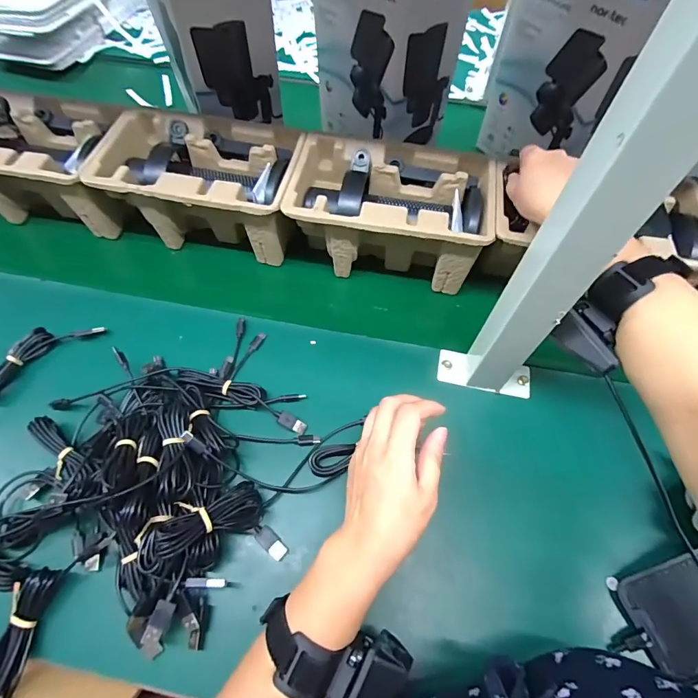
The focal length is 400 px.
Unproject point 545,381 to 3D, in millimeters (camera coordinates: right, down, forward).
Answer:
(214, 36, 440)

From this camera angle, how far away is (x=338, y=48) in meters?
0.529

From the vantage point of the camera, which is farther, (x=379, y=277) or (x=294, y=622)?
(x=379, y=277)

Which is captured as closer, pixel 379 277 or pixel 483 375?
pixel 483 375

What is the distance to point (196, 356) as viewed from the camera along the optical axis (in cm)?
47.2

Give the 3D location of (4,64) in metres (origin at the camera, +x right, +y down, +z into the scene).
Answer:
(-0.620, -0.511, 0.728)

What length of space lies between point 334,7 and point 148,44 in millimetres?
492

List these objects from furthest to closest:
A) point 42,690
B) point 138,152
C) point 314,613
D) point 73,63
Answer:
1. point 73,63
2. point 138,152
3. point 42,690
4. point 314,613

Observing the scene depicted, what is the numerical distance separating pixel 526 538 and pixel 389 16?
1.899 ft

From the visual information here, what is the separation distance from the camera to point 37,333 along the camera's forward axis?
44.2 centimetres

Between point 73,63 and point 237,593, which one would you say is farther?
point 73,63

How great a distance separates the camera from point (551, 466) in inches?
16.45

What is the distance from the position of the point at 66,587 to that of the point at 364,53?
644 millimetres

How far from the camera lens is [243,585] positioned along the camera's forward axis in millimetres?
352

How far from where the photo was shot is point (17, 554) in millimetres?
354

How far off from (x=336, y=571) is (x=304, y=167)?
407mm

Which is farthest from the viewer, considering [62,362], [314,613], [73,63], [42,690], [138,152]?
[73,63]

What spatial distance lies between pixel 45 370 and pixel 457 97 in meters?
0.752

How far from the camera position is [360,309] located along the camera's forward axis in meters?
0.504

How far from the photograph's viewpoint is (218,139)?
49.9 centimetres

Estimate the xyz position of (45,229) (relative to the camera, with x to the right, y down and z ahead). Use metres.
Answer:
(-0.421, -0.167, 0.562)

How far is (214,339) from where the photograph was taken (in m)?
0.484

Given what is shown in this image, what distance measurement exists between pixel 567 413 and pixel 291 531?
302 millimetres
